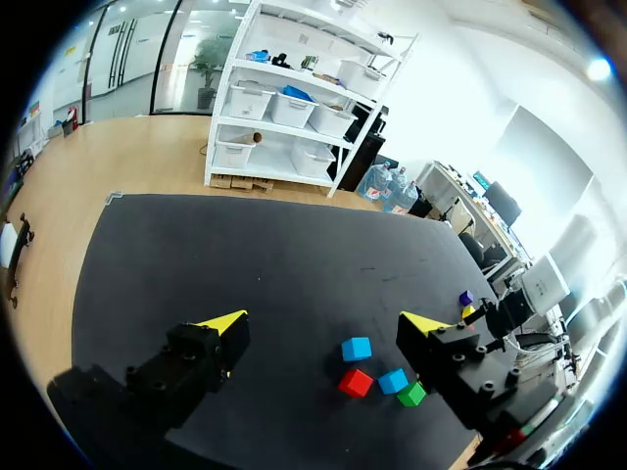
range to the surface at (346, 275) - 37.5 cm.
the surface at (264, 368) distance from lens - 21.2 cm.
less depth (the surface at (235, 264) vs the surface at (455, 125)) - The surface at (235, 264).
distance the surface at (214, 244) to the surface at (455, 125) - 310.8 cm.
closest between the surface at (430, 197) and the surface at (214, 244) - The surface at (214, 244).
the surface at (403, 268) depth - 46.1 cm.
